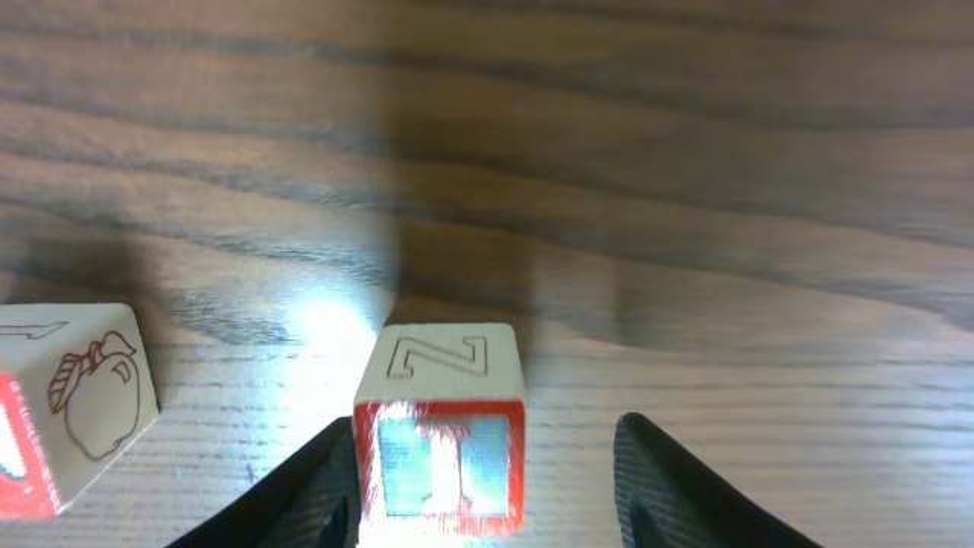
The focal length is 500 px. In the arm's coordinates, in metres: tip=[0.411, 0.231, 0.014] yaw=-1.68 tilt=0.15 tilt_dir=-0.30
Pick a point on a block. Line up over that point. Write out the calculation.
Block: pixel (79, 408)
Going straight down, the gripper lands at: (481, 452)
Offset right in the image: about -0.076 m
Offset up in the image: about 0.009 m
Image right, in the arm's axes = (cos(yaw), sin(yaw)) = (cos(-1.68), sin(-1.68)) = (-0.109, -0.994)
Image up, in the arm's axes = (-sin(yaw), cos(yaw)) = (0.994, -0.109)
Move = offset right * image right + offset up * image up = -0.076 * (-0.109, -0.994) + 0.009 * (0.994, -0.109) = (0.017, 0.075) m
Goal = tip + move = (0.411, 0.231) + (0.017, 0.075) = (0.428, 0.306) m
Length of the move = sqrt(0.017^2 + 0.075^2) = 0.077 m
Lined up already (within 0.02 m)? 0.077 >= 0.02, so no
